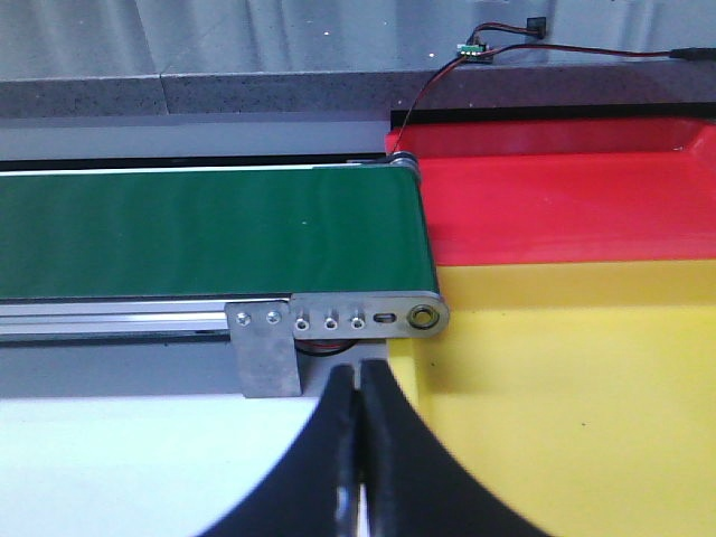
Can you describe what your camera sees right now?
A dark green panel with a metal rail and bracket along its front edge is on the left, with a red tray-like area and a yellow one to its right. A grey speckled ledge runs across the back, with a small green electronic part and thin dark red wires on it. The dark, blurry tip of the gripper points up from the bottom of the view.
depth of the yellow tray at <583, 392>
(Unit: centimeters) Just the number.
30.8
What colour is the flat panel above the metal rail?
Dark green
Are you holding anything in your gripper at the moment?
No, nothing can be seen held in the gripper.
